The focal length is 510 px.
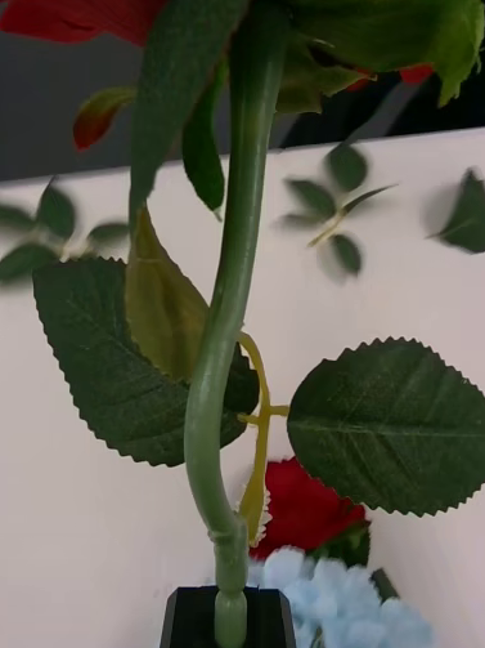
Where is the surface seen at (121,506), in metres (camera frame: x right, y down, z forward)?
(-0.087, 0.132, 0.356)

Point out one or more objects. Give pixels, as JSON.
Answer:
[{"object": "red rose", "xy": [236, 362]}]

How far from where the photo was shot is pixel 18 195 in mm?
425

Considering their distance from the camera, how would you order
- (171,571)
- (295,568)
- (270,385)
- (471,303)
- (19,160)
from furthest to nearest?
(19,160) → (471,303) → (270,385) → (171,571) → (295,568)

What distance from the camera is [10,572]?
32.4 cm

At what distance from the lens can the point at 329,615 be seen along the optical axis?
0.268 metres

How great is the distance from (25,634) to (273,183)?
0.419 m

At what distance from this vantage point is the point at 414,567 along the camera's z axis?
1.286ft

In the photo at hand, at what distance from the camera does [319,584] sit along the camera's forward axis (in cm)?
28.2

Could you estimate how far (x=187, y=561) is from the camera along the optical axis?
1.160 feet

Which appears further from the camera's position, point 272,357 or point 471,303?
point 471,303

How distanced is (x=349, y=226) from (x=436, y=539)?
0.290m

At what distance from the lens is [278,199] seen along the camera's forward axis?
0.486 metres

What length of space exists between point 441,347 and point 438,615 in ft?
0.744

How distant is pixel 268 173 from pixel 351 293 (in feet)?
0.468

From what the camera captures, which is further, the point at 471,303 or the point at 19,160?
the point at 19,160

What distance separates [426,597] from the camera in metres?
0.386

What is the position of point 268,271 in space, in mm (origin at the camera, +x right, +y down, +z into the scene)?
(23, -47, 455)
